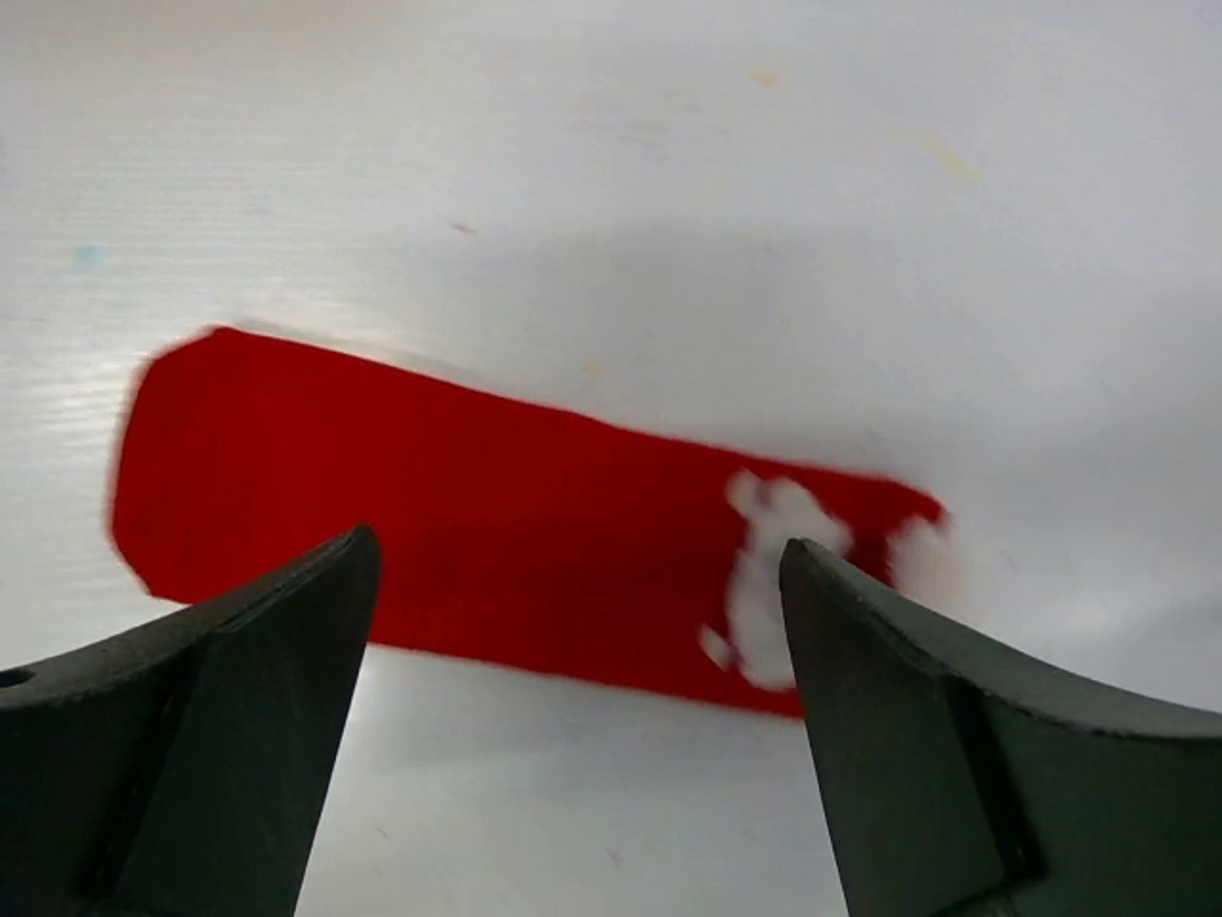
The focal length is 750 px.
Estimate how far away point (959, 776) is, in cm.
7.4
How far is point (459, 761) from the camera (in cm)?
22.9
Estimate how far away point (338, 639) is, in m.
0.13
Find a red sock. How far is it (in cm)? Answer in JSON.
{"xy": [562, 543], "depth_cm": 22.6}
